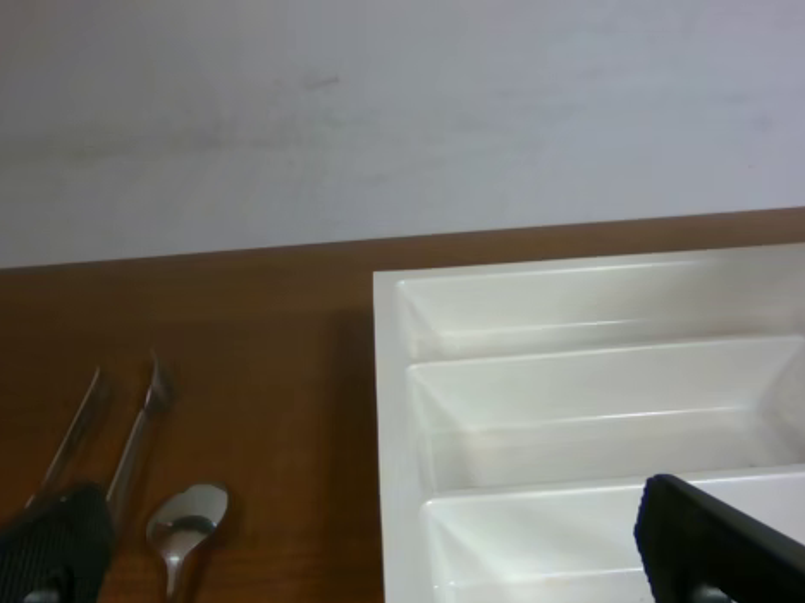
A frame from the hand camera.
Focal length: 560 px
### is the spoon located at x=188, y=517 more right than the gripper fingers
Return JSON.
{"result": false}

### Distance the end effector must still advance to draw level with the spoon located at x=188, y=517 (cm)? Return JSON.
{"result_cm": 15.3}

